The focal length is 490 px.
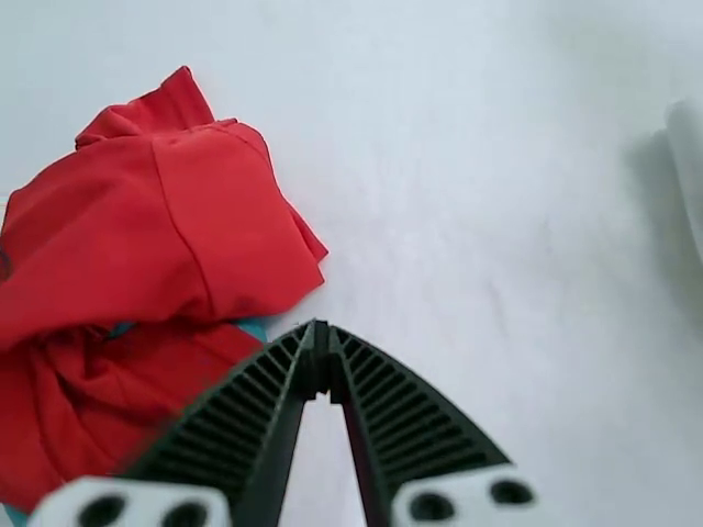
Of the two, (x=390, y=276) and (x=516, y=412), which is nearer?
(x=516, y=412)

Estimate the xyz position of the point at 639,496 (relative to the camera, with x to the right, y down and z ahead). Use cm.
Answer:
(11.3, 9.2, 19.4)

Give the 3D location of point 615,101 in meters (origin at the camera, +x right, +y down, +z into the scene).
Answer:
(0.136, -0.083, 0.256)

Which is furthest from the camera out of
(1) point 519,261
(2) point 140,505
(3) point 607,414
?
(1) point 519,261

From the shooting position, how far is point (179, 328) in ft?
0.73

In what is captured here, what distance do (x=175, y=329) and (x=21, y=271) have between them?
0.06m

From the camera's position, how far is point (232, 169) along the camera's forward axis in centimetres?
23.8

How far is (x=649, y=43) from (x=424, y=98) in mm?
120

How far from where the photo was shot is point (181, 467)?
0.08 meters

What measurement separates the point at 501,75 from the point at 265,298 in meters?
0.18

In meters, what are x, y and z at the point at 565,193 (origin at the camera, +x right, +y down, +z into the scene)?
(0.105, -0.034, 0.244)

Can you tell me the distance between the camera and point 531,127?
0.855 ft

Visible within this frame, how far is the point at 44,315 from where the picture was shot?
7.19 inches

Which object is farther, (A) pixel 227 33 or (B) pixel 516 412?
(A) pixel 227 33

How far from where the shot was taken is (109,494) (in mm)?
71

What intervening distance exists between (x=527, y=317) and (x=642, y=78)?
0.466 ft

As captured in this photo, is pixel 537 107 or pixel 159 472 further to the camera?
pixel 537 107

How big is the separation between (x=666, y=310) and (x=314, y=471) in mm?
169

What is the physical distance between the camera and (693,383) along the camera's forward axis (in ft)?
0.67

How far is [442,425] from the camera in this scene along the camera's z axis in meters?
0.09

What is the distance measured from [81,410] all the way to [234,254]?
9.0 cm

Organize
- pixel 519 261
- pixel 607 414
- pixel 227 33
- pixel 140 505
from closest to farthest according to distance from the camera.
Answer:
pixel 140 505, pixel 607 414, pixel 519 261, pixel 227 33

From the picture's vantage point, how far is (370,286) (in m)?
0.25
